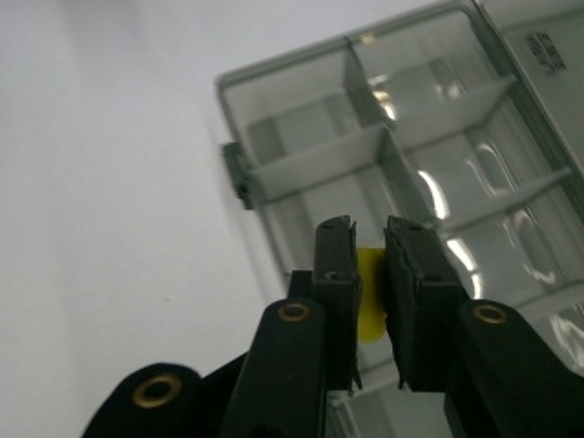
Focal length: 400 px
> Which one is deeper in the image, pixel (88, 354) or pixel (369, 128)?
Pixel (88, 354)
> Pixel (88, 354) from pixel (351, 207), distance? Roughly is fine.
15 cm
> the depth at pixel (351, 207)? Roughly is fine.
20 cm
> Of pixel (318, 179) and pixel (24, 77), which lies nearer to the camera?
Pixel (318, 179)
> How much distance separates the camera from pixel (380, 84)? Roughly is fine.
22 cm
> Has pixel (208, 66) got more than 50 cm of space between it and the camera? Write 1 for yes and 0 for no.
0
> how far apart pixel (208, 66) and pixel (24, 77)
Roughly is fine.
11 cm
